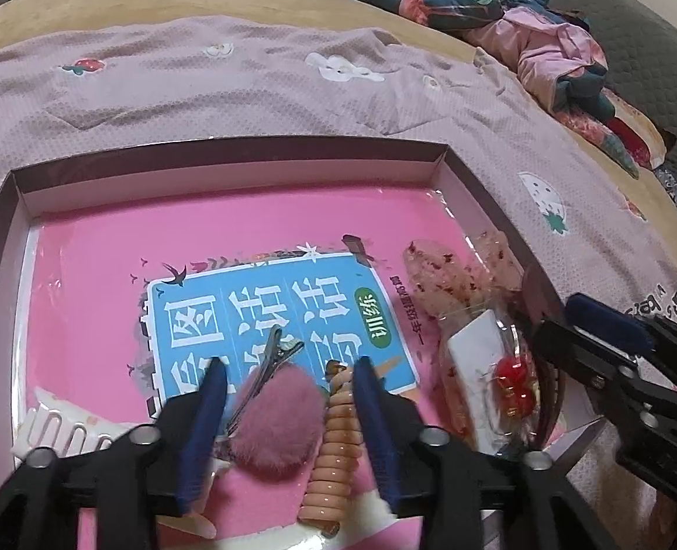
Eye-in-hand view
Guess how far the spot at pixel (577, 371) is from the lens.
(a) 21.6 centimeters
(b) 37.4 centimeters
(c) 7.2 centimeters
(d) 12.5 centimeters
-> d
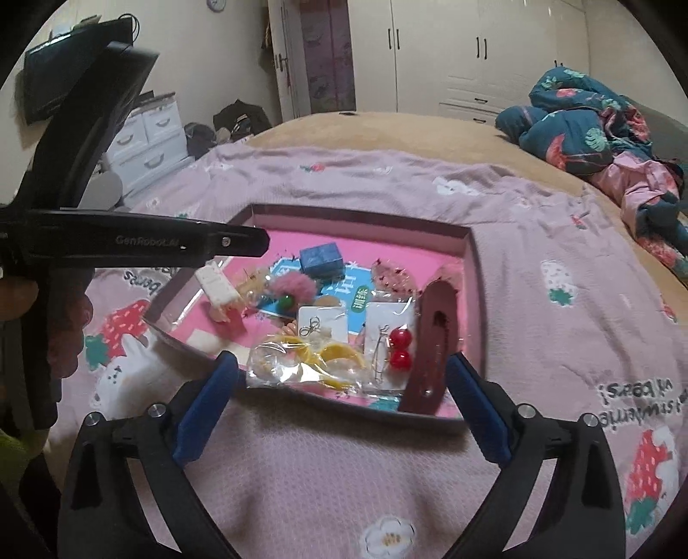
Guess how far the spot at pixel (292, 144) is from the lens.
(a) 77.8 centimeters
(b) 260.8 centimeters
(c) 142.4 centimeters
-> a
